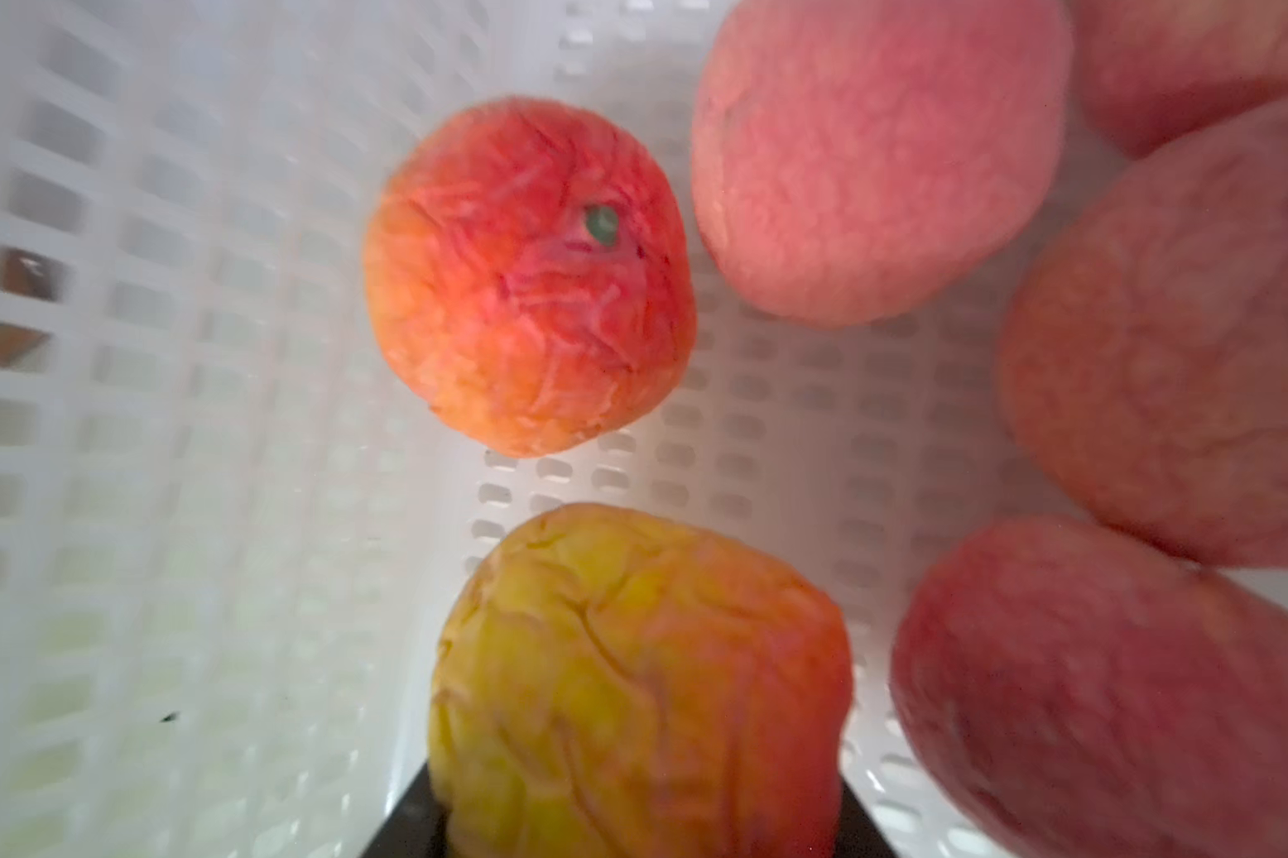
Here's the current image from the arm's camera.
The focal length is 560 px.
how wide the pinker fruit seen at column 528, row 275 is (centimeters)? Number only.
6.1
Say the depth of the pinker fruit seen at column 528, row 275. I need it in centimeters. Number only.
9.1
